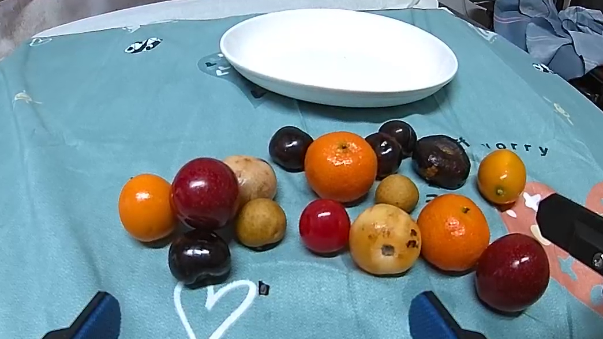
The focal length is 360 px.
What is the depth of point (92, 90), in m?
0.358
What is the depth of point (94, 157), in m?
0.265
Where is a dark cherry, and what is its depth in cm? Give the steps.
Pixel: (197, 257)
Edge pixels: (168, 258), (230, 258)
Size in the image = 230 − 168 = 62 px
Actual size ≈ 3.2 cm
Distance = focal length × actual size / size in the image = 360 × 3.2 / 62 = 18.6 cm
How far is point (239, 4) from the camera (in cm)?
57.9
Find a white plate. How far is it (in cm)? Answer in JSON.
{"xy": [328, 56], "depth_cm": 37.9}
